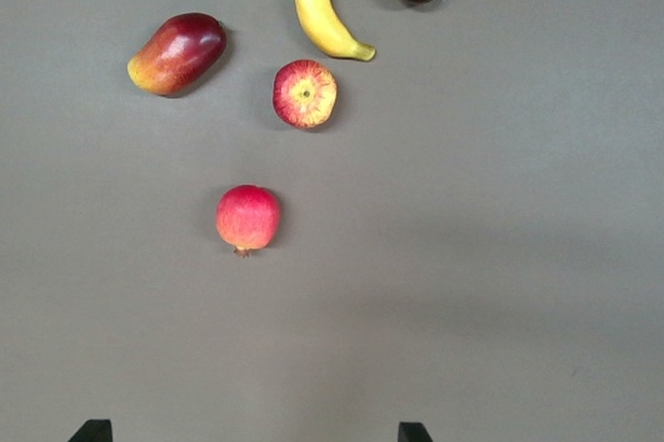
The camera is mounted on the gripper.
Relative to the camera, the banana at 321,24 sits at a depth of 54 centimeters.
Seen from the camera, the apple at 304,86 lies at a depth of 53 centimeters.
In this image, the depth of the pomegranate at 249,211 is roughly 56 centimeters.
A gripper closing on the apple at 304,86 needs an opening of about 7 centimeters.
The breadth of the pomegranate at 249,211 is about 8 centimeters.
